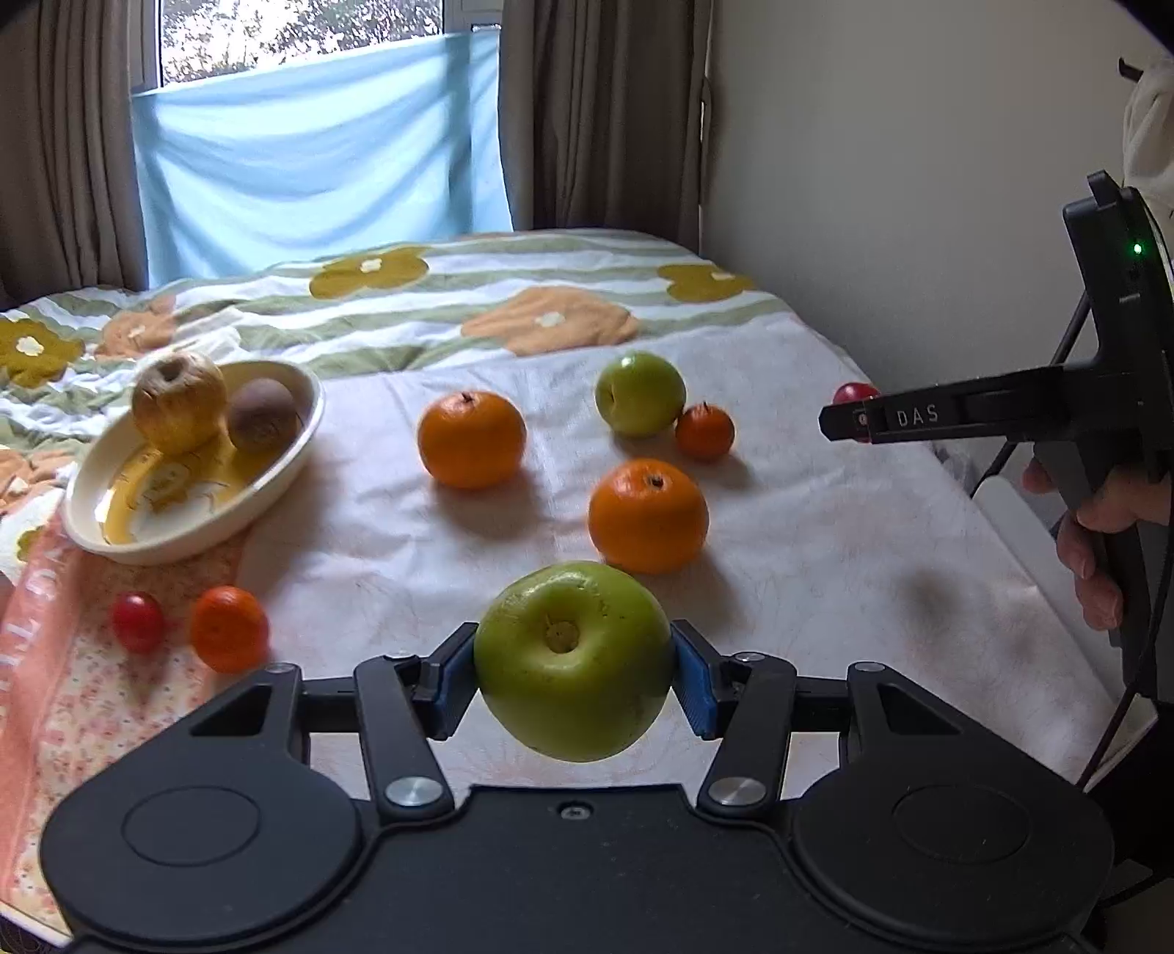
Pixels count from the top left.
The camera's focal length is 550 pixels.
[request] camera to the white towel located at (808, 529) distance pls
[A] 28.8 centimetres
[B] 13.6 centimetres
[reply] [A]
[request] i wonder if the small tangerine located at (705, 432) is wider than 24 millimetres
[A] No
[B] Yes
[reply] [B]
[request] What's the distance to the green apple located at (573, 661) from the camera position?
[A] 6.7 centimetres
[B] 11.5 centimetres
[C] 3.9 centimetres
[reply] [B]
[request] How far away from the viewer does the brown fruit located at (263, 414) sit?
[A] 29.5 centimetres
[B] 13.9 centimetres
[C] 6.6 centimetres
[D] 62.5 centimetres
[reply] [A]
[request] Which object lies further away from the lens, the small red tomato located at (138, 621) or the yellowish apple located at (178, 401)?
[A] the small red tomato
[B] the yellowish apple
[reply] [B]
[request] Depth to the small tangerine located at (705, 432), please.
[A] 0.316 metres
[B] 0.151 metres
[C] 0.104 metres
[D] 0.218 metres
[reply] [A]
